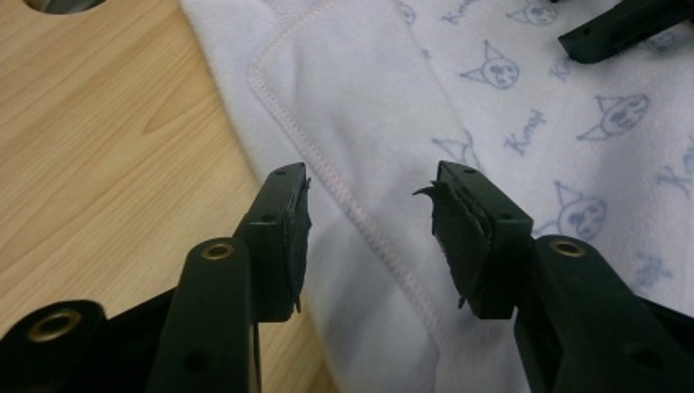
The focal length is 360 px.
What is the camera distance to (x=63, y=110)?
15.4cm

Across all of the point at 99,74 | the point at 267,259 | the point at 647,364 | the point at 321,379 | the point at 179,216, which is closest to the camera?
the point at 647,364

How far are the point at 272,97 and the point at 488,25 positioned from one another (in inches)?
4.76

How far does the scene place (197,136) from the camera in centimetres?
15.2

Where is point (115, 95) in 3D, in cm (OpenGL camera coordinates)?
(-10.4, 4.5, -15.8)

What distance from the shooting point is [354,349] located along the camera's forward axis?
0.337ft

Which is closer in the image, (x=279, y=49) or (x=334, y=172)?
(x=334, y=172)

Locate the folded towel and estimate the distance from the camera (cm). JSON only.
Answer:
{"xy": [352, 105], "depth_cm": 15.5}

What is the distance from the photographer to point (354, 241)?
0.12 metres

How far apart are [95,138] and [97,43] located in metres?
0.06

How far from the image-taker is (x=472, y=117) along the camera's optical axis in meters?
0.16

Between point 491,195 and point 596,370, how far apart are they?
0.143 ft

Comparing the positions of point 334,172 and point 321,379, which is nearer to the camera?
point 321,379

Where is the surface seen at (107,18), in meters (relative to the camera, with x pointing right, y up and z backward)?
(-0.121, 0.090, -0.178)

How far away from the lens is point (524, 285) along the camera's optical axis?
7.6cm

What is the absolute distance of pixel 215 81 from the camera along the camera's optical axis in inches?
6.50

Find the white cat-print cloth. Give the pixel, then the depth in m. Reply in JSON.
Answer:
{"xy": [524, 105], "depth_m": 0.165}

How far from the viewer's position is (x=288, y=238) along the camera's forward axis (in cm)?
8.1

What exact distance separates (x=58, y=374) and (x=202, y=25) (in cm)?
17.2
